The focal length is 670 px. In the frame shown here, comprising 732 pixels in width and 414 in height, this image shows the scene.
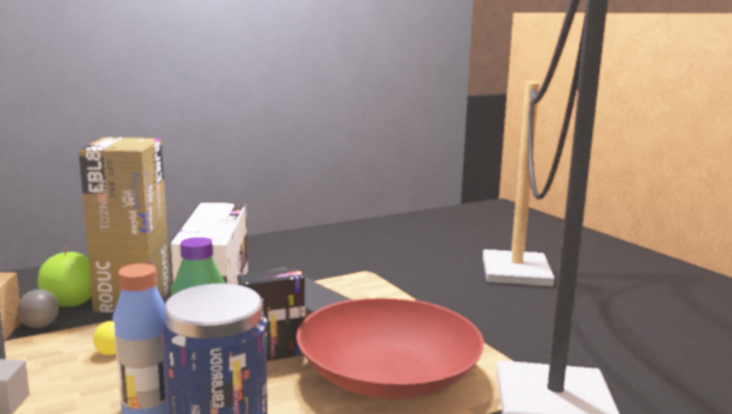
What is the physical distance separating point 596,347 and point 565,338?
0.160m

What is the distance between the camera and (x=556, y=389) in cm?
61.5

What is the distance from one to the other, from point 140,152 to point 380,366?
0.350m

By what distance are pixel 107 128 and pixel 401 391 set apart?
28.55 inches

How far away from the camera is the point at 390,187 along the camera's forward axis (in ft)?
4.535

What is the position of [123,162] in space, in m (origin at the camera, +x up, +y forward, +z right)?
(0.050, 0.735, -0.271)

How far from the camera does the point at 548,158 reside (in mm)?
1219

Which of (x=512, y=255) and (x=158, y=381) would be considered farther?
(x=512, y=255)

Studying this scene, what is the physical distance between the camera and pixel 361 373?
65.8 centimetres

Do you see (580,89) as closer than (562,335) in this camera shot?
Yes

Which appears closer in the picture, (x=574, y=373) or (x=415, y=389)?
(x=415, y=389)

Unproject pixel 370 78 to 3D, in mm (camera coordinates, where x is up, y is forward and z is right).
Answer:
(249, 1294, 8)

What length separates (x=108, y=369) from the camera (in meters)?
0.657

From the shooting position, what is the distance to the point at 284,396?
621 millimetres

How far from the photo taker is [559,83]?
1.176 meters

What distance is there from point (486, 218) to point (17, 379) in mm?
817

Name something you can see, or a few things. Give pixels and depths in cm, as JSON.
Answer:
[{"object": "ball", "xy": [105, 339], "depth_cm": 66.8}, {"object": "cube", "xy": [1, 387], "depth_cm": 56.5}]

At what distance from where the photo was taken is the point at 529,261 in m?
0.944
